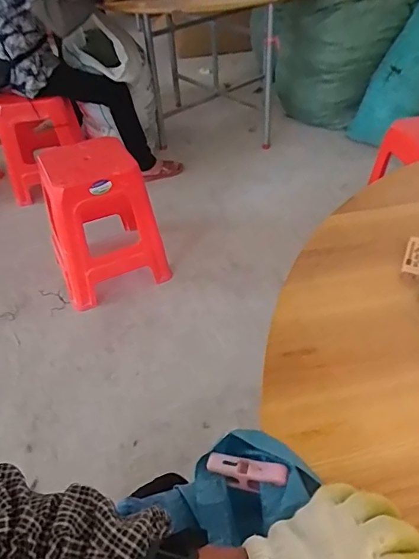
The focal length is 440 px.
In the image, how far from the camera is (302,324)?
1.641ft

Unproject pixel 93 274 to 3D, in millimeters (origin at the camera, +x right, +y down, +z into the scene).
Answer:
(-387, -17, 1474)

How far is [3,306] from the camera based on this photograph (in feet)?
5.124

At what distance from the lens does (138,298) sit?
155.5 cm

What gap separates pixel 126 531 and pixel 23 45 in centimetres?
166.3

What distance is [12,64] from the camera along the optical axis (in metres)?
1.501

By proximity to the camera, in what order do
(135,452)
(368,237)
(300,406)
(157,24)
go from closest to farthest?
(300,406) → (368,237) → (135,452) → (157,24)

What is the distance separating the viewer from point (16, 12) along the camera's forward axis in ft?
4.586

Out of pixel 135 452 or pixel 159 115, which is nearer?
pixel 135 452

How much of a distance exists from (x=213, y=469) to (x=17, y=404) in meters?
1.067

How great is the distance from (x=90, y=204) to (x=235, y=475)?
1.166 meters

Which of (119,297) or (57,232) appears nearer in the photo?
(57,232)

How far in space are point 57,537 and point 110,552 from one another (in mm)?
40

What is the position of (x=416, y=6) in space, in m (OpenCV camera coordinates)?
(1.065, -1.403, 2.280)

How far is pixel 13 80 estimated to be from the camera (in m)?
1.550

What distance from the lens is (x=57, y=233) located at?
1367 mm

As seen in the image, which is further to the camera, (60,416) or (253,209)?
(253,209)

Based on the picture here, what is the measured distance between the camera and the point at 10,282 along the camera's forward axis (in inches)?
62.25

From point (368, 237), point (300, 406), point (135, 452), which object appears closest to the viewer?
point (300, 406)

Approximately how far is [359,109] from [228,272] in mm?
1388

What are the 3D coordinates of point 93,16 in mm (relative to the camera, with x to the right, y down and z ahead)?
(-421, -956, 1613)

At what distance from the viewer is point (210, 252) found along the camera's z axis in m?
1.822

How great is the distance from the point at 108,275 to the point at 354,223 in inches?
40.34
